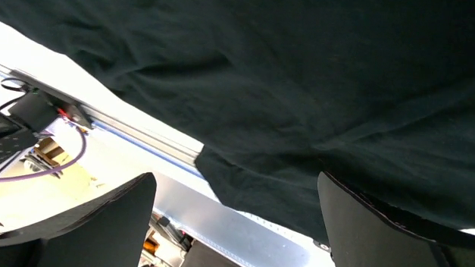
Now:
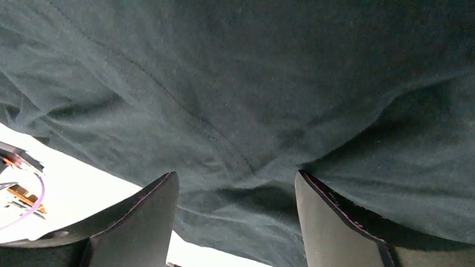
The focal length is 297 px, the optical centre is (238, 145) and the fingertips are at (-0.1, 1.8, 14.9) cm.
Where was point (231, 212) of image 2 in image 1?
[288, 174]
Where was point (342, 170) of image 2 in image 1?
[409, 142]
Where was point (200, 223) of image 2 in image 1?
[244, 187]
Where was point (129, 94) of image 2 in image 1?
[241, 59]
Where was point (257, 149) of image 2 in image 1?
[344, 116]
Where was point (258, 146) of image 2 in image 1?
[348, 114]
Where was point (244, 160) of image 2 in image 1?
[330, 124]
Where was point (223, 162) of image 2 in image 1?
[307, 125]
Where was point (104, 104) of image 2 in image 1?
[201, 66]
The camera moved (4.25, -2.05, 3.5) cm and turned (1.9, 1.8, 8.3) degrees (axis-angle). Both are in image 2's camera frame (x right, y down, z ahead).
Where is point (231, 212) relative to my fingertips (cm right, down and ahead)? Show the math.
In image 1: (288, 174)
Lens distortion: small
Without the rotation = (288, 174) rotated by (-1.9, -1.8, -8.3) degrees = (283, 177)
Disparity in x = 283 - 231 = 52 px
Pixels from centre = 283 - 238 = 45 px
Depth = (focal length * move right - pixels from centre * move ahead) / disparity = (297 * 4.25 - 45 * 3.5) / 52 = (1262.25 - 157.5) / 52 = 1104.75 / 52 = 21.2 cm
Right of the camera = (x - centre x) * depth / focal length = (231 - 238) * 21.2 / 297 = -0.5 cm
Down from the camera = (y - centre y) * depth / focal length = (212 - 145) * 21.2 / 297 = 4.8 cm
Offset = (right, down, depth) - fingertips = (-0.5, 4.8, 21.2) - (-0.1, 1.8, 14.9) = (-0.4, 3.0, 6.3) cm
Between the fingers? no
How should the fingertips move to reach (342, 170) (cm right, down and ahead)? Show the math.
In image 1: (409, 142)
Lens distortion: small
Without the rotation = (409, 142) rotated by (-1.9, -1.8, -8.3) degrees = (395, 128)
Disparity in x = 395 - 342 = 53 px
Pixels from centre = 395 - 238 = 157 px
Depth = (focal length * move right - pixels from centre * move ahead) / disparity = (297 * 4.25 - 157 * 3.5) / 53 = (1262.25 - 549.5) / 53 = 712.75 / 53 = 13.4 cm
Right of the camera = (x - centre x) * depth / focal length = (342 - 238) * 13.4 / 297 = 4.7 cm
Down from the camera = (y - centre y) * depth / focal length = (170 - 145) * 13.4 / 297 = 1.1 cm
Offset = (right, down, depth) - fingertips = (4.7, 1.1, 13.4) - (-0.1, 1.8, 14.9) = (4.8, -0.7, -1.5) cm
Between the fingers? maybe
